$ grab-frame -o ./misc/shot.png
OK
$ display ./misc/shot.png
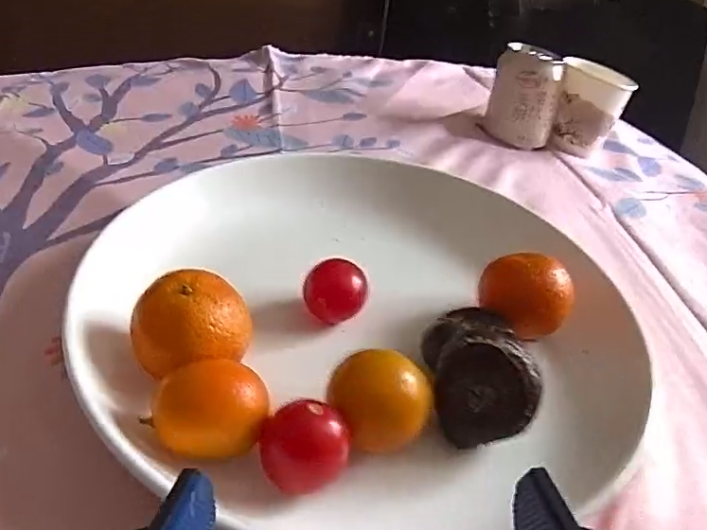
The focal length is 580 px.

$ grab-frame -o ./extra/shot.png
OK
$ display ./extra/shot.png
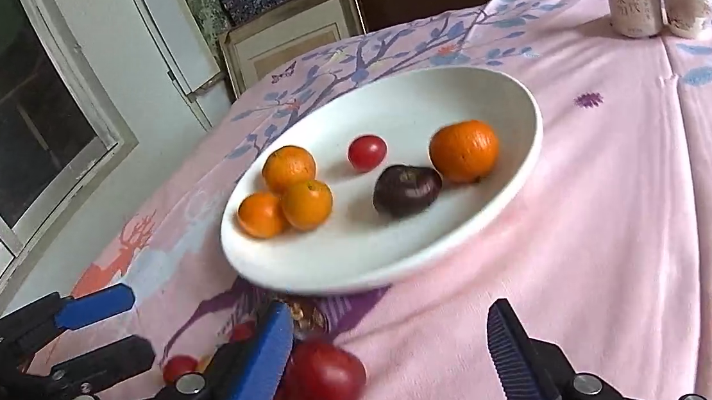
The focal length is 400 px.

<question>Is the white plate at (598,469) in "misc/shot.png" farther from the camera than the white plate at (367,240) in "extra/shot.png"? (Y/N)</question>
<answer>N</answer>
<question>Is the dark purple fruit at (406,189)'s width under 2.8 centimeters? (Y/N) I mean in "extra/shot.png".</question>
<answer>N</answer>
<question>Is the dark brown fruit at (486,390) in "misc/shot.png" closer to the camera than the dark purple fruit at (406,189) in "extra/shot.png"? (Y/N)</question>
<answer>Y</answer>
